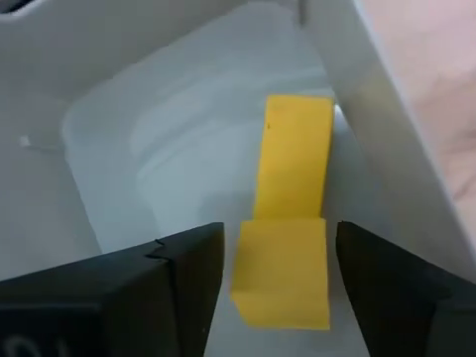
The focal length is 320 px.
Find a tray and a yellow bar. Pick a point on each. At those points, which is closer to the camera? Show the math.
Tray: at (109, 149), depth ≈ 14.6 cm
Yellow bar: at (293, 157), depth ≈ 11.2 cm
Compare the depths: 11.2 < 14.6
Closer to the camera: yellow bar
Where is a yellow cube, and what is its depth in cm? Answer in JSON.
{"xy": [284, 270], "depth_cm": 9.7}
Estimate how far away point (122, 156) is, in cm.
14.8
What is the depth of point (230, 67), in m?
0.140
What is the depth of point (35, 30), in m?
0.102
